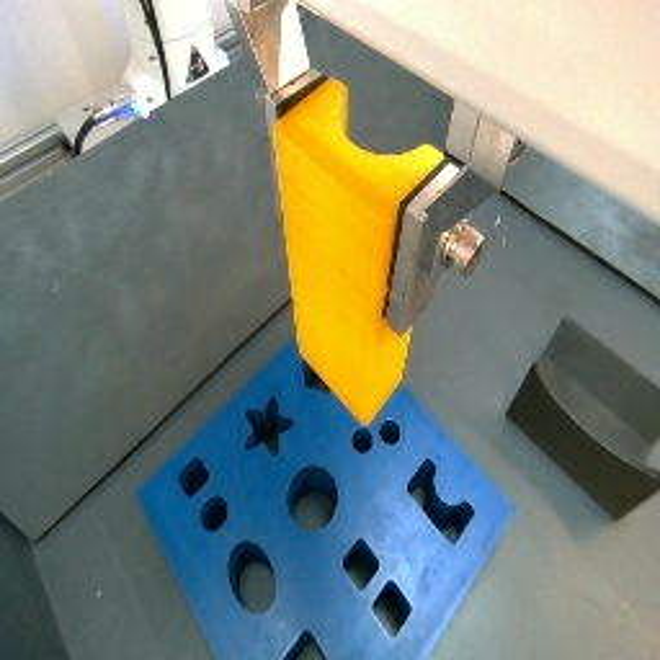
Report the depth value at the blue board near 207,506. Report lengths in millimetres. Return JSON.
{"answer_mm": 345}
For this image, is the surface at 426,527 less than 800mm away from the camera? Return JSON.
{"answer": true}
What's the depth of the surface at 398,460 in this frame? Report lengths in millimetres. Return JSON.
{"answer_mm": 355}
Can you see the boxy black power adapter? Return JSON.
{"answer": false}
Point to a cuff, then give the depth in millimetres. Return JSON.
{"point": null, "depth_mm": null}
